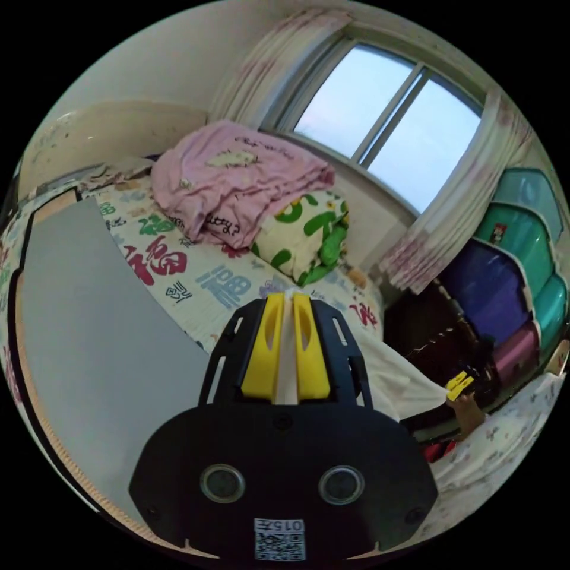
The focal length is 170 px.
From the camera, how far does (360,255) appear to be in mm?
1469

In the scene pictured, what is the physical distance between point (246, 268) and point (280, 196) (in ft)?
1.433

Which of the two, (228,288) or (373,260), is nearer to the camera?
(228,288)

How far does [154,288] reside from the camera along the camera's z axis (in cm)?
47.6

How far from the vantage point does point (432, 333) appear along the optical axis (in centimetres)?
73.9

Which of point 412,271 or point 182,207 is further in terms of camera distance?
point 412,271

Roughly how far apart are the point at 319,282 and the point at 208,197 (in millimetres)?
791

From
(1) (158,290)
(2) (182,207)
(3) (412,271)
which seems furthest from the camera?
(3) (412,271)

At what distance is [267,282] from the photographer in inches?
30.92

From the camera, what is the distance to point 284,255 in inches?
32.21

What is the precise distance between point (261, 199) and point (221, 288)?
19.54 inches

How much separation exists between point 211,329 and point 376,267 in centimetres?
150.8

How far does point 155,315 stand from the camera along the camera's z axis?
0.423 m

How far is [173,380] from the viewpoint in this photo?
1.103 ft

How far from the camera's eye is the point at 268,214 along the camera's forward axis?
809mm

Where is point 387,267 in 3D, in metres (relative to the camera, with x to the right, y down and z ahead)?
(0.861, -0.203, 1.262)

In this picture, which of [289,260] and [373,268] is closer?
[289,260]

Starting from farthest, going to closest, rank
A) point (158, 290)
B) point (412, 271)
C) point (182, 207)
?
point (412, 271) > point (182, 207) > point (158, 290)

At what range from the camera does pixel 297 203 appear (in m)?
0.845

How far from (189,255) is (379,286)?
63.70 inches

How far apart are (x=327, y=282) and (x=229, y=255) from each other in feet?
2.080

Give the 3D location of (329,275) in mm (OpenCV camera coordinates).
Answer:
(311, -116, 1163)

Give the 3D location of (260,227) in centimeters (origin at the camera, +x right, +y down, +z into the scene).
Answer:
(-13.0, -33.1, 81.9)
